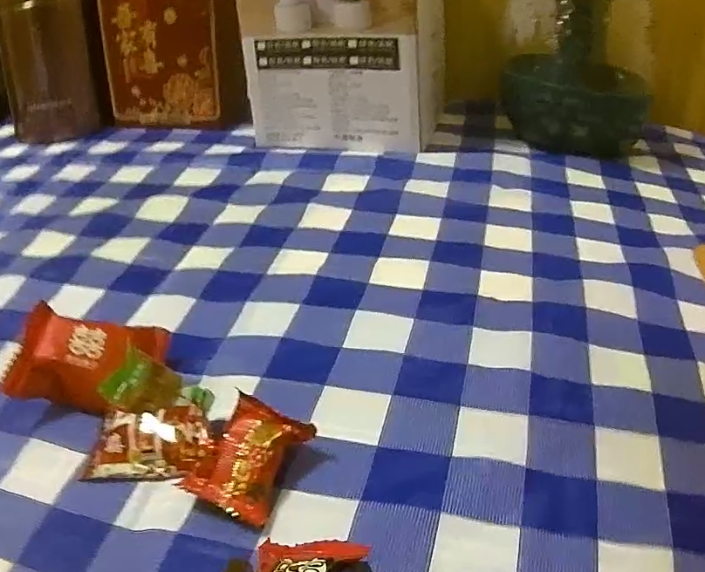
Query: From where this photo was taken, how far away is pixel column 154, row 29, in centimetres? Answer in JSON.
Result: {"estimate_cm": 51.3}
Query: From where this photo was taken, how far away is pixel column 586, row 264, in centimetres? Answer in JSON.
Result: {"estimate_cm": 35.3}
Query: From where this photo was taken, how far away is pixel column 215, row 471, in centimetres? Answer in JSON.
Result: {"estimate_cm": 21.0}
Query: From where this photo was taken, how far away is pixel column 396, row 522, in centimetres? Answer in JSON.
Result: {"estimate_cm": 20.4}
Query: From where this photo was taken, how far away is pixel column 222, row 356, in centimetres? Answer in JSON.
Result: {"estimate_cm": 28.3}
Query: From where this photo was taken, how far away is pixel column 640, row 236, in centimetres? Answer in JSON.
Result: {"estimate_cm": 38.6}
